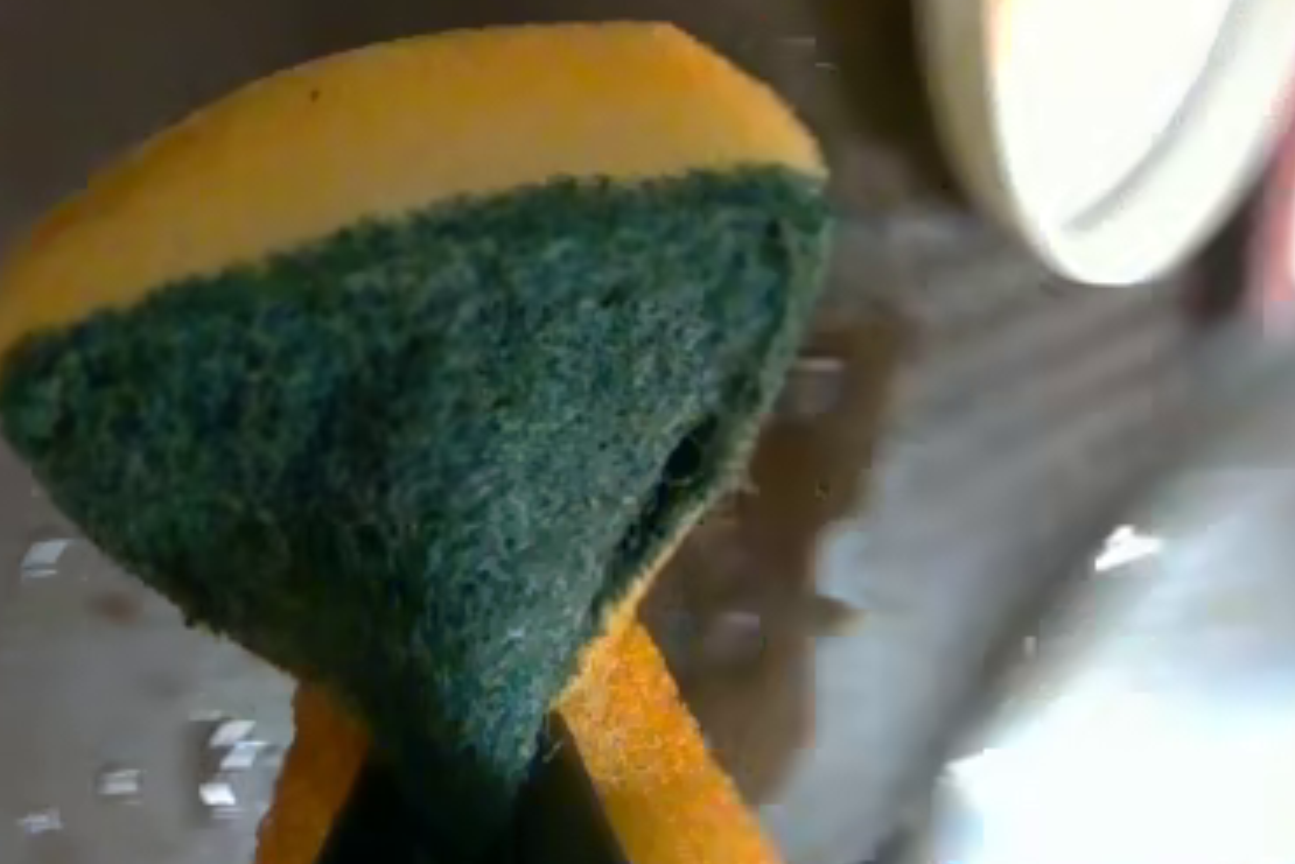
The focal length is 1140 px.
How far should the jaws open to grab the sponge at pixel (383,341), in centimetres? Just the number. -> 5.4
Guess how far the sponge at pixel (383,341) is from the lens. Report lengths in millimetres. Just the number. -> 69
